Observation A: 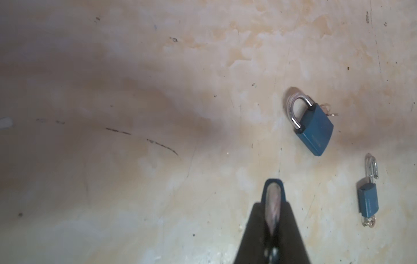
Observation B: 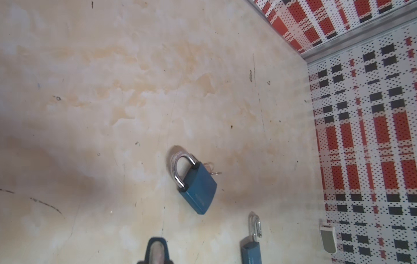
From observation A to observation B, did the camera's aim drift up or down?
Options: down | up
up
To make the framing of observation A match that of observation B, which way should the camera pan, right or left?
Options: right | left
right
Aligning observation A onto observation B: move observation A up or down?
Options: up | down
down
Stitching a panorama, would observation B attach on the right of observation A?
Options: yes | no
yes
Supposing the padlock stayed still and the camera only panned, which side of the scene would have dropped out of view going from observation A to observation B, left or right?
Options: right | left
left
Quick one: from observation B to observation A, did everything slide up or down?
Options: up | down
up
